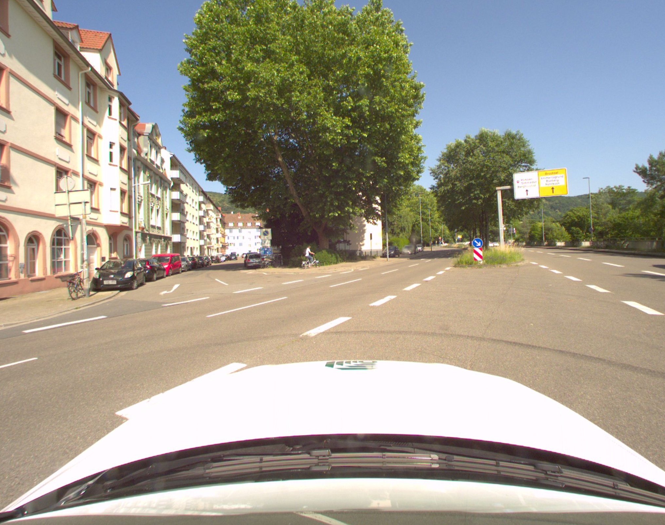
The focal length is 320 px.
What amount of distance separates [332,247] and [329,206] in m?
7.85

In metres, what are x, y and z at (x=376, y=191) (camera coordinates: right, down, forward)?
(4.01, -6.33, 28.24)

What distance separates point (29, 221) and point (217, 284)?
359 inches

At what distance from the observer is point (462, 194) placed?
30149 millimetres

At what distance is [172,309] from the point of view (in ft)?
30.7

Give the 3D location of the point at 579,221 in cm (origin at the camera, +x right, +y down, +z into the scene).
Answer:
(4180, -676, 5161)

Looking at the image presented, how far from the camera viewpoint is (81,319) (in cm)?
862

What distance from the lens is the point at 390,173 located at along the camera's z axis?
26677 millimetres

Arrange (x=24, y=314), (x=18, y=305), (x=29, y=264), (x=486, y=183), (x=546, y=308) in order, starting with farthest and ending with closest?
(x=486, y=183), (x=29, y=264), (x=18, y=305), (x=24, y=314), (x=546, y=308)

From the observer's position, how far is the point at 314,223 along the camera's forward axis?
94.5 ft

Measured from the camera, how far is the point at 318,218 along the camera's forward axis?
27795mm

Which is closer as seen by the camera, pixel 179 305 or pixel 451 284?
pixel 179 305

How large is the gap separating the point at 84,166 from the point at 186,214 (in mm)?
31600

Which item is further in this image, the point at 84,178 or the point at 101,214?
the point at 101,214

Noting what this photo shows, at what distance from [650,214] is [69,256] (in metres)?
49.9

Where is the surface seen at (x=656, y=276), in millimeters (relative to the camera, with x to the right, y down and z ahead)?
(12834, 544, 12086)

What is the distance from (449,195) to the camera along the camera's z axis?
32986 mm

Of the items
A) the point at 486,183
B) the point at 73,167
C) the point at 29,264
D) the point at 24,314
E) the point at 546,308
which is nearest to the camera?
the point at 546,308

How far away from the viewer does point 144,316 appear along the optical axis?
333 inches

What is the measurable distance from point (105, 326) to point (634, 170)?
4371 centimetres

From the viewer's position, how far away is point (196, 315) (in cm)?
818

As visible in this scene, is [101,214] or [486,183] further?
[486,183]

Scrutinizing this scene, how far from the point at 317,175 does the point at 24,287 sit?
60.4ft
